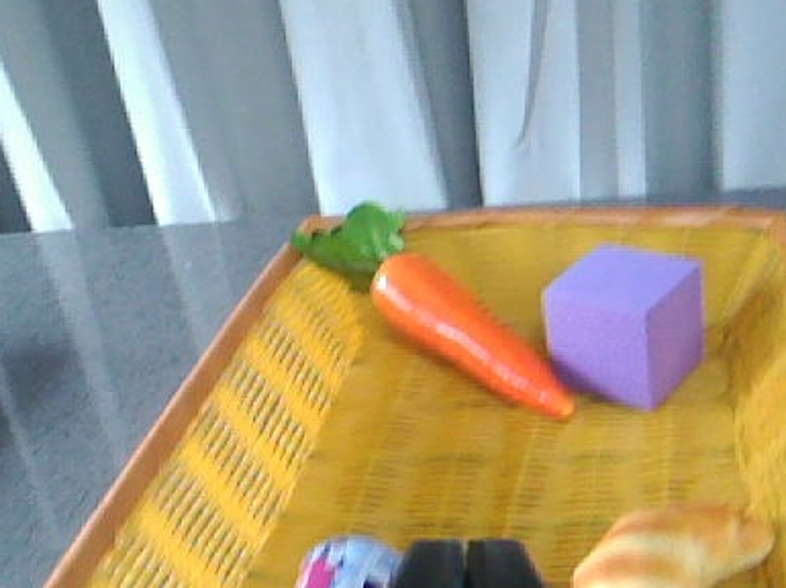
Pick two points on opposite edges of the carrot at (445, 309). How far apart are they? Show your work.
Real size ≈ 4.0 cm
Edges: (417, 344), (464, 287)
Size in pixels = √((464 − 417)² + (344 − 287)²) = 74 px
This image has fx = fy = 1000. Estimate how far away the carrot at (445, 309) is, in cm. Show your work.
Distance = focal length × real size / size in pixels = 1000 × 4.0 / 74 = 54.1 cm
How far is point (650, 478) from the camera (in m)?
0.473
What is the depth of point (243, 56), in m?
0.762
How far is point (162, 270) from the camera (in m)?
0.742
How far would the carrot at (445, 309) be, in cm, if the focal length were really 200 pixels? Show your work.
Distance = focal length × real size / size in pixels = 200 × 4.0 / 74 = 10.8 cm
